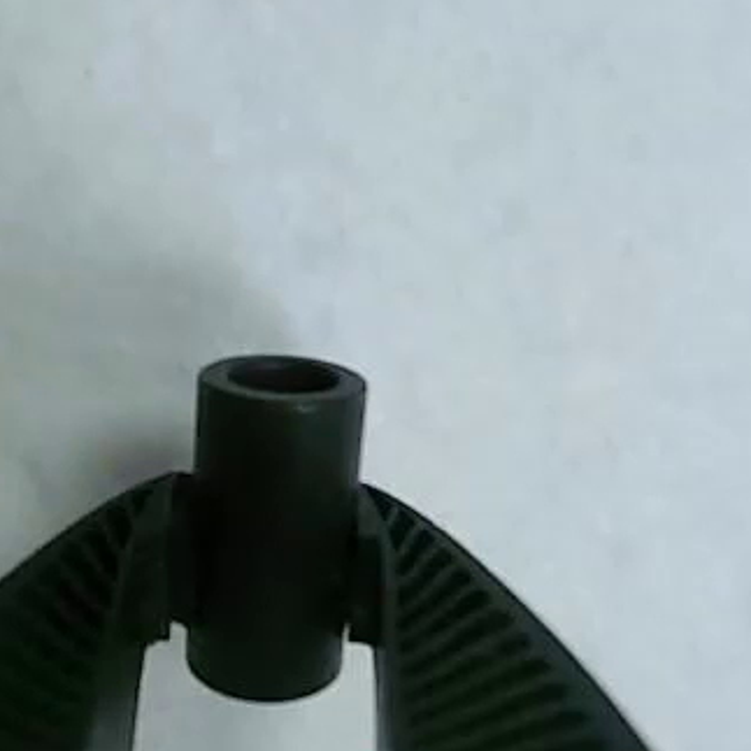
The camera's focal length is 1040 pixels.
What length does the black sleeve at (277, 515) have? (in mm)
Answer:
41
